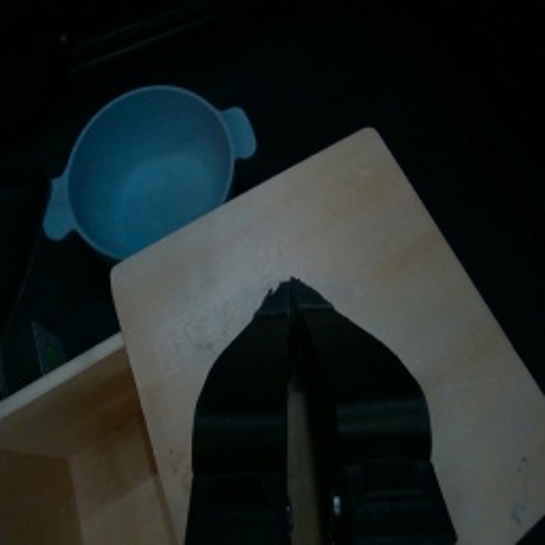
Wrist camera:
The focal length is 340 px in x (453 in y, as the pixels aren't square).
the point at (369, 518) further than 10 centimetres from cam Answer: no
What's the camera's distance to the point at (365, 473) in cm? Leave out the unit. Answer: 7.0
Work out how far the point at (373, 469) is from the camera's viewpoint. Use cm. Leave out the unit. Answer: 7.0
